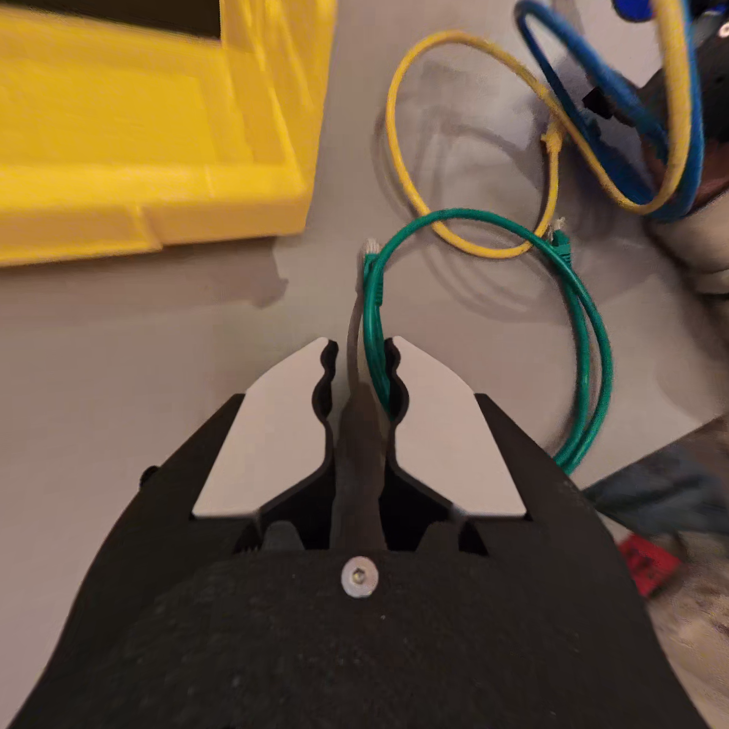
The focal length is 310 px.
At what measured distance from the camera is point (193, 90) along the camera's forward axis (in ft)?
0.586

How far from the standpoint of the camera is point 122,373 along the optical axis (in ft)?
0.451

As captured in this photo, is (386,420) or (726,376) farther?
(726,376)

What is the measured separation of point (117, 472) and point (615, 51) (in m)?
0.365

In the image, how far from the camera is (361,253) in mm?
187

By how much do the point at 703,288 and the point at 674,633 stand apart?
10.47 inches

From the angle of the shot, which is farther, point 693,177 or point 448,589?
point 693,177

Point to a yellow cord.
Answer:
(394, 130)

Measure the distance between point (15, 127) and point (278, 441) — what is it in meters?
0.207

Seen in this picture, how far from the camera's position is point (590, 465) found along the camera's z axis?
0.194 m

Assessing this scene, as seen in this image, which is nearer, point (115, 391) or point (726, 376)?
point (115, 391)

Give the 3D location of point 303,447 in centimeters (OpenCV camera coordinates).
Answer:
(-1.5, 2.1, 7.6)

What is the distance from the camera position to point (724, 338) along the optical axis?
10.50 inches

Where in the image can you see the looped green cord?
(373, 315)

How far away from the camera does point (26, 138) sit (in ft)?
0.479

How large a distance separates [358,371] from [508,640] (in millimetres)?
132

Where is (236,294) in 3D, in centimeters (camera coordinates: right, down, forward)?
(-6.7, -3.6, 16.0)

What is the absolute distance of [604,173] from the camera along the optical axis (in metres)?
0.247

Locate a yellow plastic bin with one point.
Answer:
(158,158)

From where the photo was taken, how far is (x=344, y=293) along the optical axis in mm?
177
